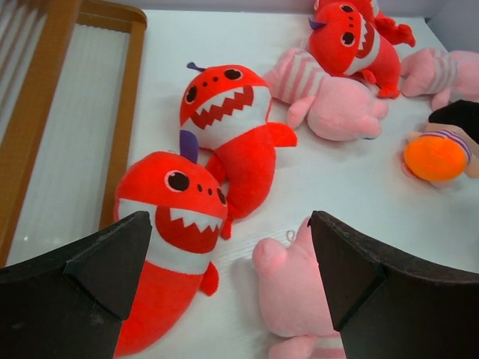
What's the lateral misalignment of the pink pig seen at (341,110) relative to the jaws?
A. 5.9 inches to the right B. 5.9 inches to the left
A
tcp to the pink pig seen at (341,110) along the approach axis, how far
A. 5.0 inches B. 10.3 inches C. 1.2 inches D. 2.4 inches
B
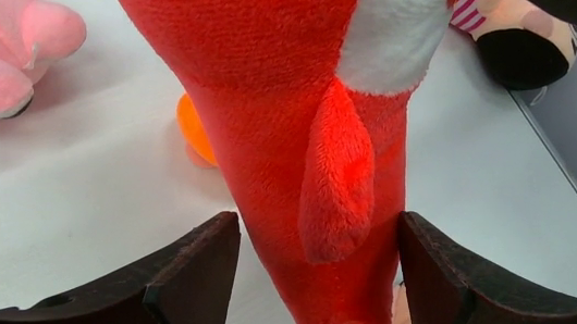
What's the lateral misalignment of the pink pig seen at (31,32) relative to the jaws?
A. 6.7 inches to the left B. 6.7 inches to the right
A
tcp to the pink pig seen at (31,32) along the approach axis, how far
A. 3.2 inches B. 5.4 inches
B
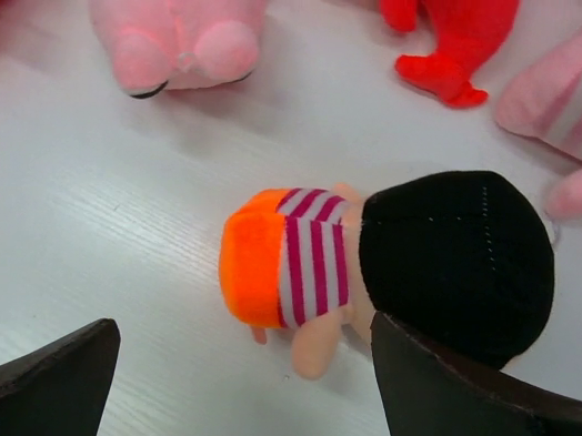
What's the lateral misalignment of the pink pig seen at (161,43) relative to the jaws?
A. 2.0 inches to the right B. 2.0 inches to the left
B
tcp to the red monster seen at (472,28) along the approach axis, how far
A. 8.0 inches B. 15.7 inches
A
